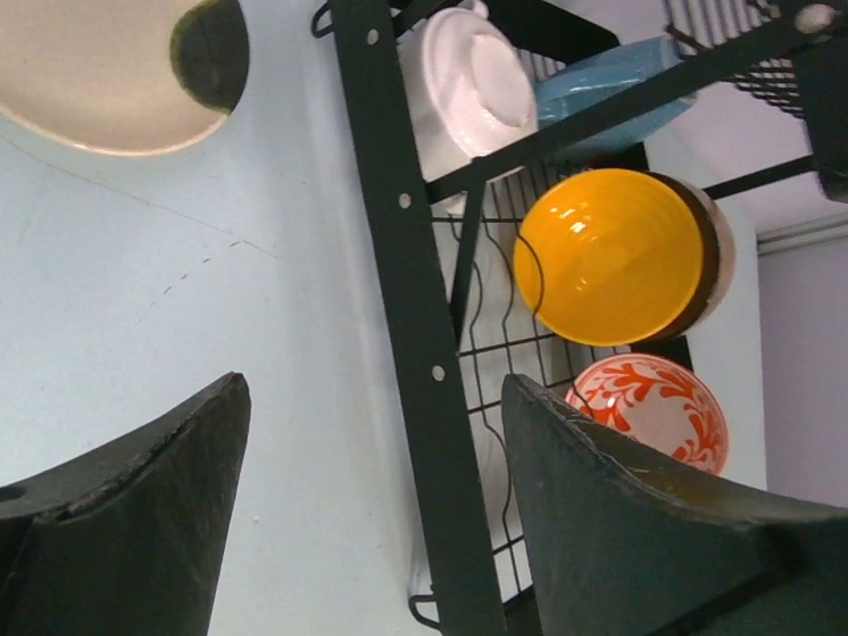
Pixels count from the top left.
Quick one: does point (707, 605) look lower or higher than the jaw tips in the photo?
lower
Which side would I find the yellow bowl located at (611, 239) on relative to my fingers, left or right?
right
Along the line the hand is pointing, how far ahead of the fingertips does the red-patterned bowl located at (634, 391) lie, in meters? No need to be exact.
0.15
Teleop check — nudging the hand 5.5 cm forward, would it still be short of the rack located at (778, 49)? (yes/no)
yes
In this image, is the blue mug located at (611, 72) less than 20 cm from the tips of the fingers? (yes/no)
no
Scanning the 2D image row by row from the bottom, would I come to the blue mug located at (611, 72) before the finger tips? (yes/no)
no
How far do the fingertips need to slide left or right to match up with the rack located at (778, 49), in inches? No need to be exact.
right: 5
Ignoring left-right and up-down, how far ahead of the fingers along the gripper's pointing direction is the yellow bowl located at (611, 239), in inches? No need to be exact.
9
